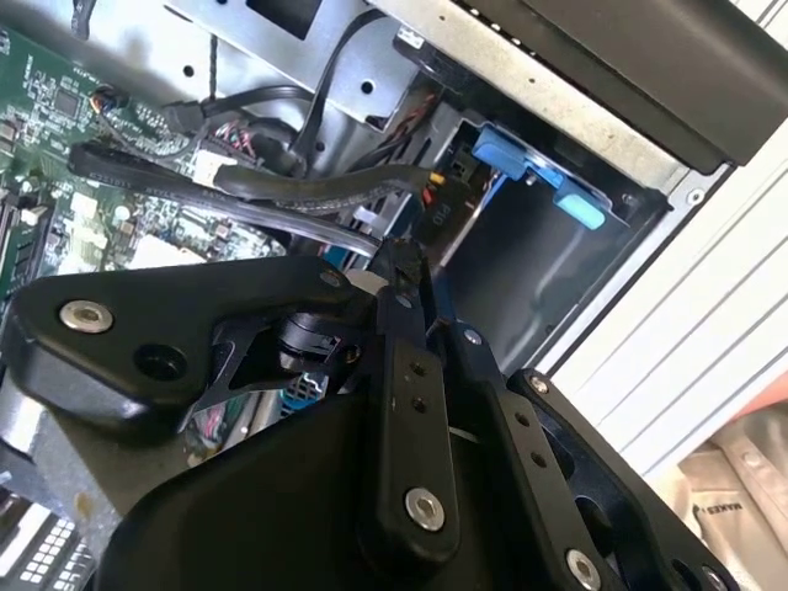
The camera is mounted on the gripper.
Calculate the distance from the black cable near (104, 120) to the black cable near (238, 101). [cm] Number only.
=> 8.2
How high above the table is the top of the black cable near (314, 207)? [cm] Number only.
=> 15.0
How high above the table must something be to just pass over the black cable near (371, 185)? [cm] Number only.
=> 15.4
